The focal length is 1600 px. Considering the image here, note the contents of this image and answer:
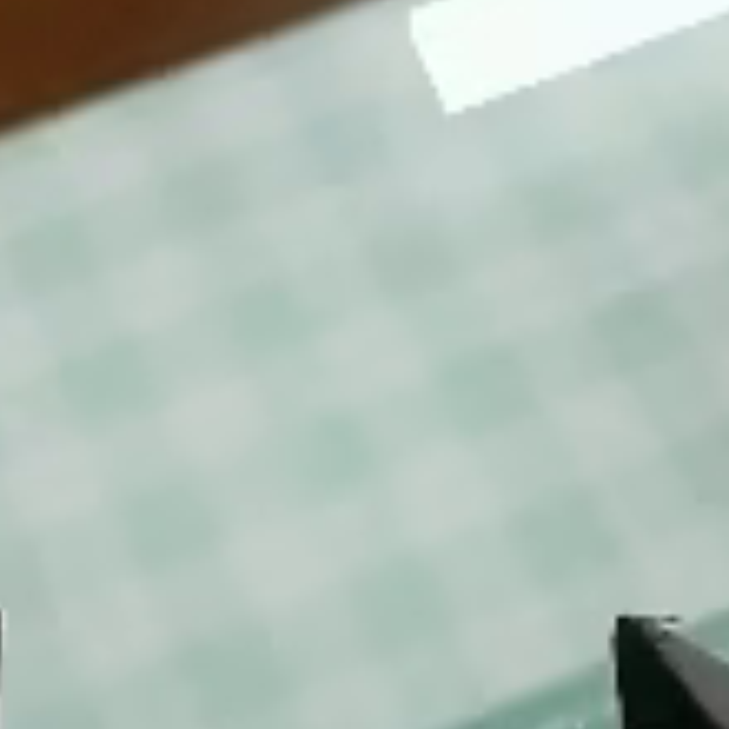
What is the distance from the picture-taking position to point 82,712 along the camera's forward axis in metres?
0.658

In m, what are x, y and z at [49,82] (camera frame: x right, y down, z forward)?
(-0.159, -0.142, 0.805)

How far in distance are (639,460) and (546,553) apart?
0.060 m

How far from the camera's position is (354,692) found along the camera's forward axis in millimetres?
659

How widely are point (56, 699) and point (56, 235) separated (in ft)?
0.750

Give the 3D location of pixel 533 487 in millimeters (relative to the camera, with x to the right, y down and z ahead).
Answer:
(74, 54, 698)

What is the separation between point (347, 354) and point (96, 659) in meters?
0.178

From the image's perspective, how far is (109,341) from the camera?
2.422 feet

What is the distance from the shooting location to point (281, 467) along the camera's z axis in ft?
2.316

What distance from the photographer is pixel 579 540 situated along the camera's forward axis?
27.00 inches

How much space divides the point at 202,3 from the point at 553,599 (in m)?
0.361

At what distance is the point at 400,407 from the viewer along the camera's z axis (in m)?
0.718

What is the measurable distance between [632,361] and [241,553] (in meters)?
0.197

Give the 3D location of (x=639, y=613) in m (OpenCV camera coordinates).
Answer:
(0.116, 0.105, 0.670)

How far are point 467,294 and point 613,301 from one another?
2.64 inches

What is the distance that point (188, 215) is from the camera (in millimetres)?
768

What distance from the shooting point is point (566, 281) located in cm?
74.4

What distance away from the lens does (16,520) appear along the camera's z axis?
69.9 cm
